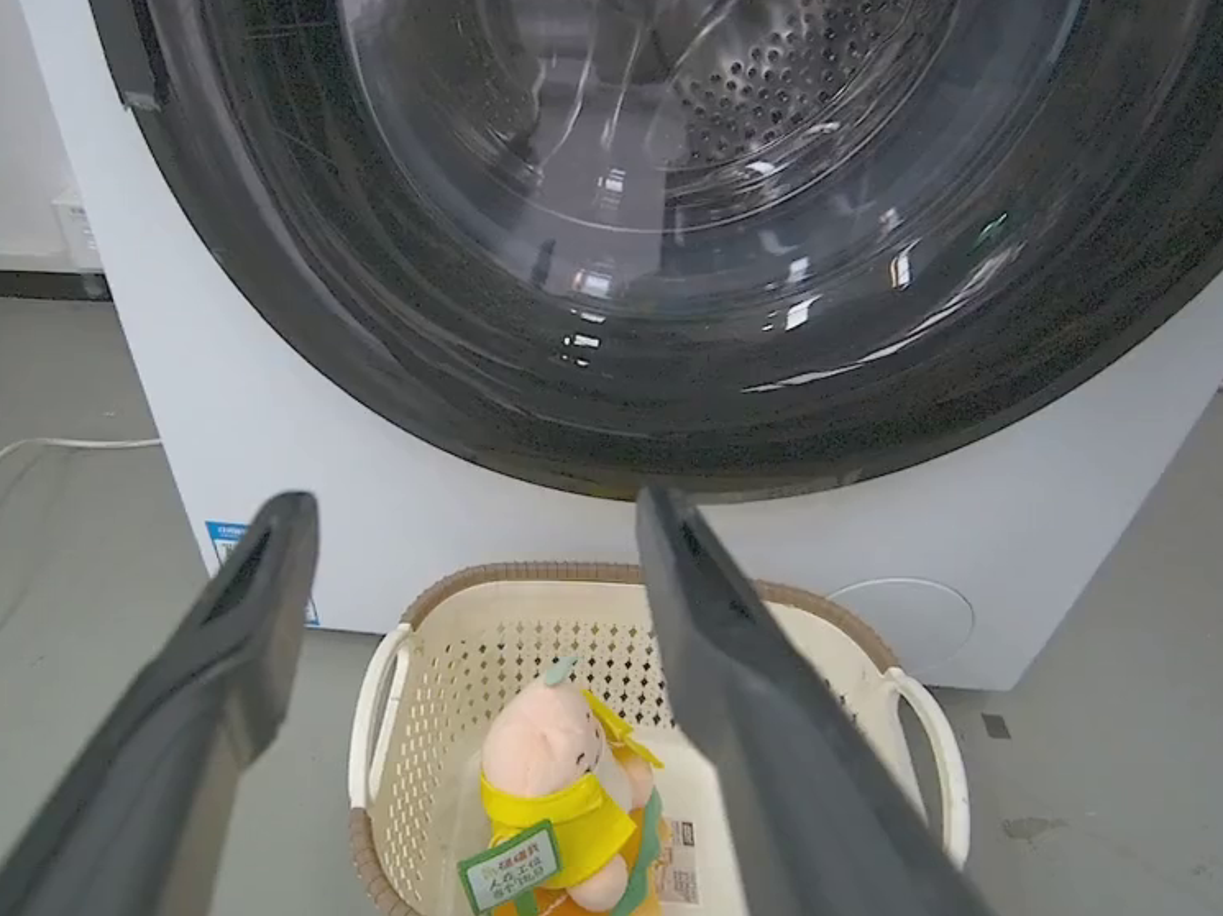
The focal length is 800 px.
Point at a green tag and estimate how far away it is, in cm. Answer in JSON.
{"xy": [503, 874], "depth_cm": 39.7}
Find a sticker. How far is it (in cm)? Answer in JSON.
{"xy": [685, 893], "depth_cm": 50.5}
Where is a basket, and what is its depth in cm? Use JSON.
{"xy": [517, 614], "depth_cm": 53.5}
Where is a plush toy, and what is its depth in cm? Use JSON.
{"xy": [568, 767], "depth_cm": 42.2}
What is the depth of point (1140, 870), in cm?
51.2
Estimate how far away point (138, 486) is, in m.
0.840
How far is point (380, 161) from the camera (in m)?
0.393
